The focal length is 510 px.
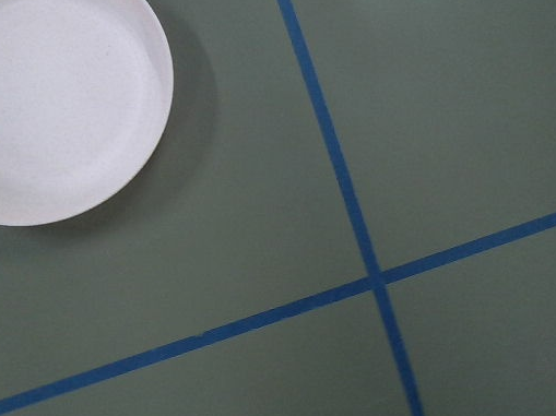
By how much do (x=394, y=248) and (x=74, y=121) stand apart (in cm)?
24.1

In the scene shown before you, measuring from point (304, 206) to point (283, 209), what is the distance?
0.60 inches

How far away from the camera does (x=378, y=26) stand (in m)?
0.376

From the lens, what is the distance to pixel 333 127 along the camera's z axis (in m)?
0.370

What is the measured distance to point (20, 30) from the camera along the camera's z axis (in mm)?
349

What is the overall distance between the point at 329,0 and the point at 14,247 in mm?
283

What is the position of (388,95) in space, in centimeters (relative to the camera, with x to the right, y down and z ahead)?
(8.1, -8.2, 37.1)

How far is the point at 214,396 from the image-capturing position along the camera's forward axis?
0.348m

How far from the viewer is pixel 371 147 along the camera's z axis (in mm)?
368

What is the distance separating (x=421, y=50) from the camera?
374mm

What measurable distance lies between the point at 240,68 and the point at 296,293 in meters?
0.167

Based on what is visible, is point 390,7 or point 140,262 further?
point 390,7

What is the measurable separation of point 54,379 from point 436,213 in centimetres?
28.6

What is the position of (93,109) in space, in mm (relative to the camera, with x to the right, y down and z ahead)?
(-128, -68, 354)

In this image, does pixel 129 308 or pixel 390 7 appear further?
pixel 390 7

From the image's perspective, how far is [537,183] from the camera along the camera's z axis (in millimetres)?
368

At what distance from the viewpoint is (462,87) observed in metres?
0.372

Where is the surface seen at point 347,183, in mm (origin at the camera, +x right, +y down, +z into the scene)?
(51, -17, 367)

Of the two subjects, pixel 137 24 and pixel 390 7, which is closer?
pixel 137 24

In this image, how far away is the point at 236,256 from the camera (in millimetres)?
358

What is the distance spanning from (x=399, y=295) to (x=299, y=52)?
0.190m
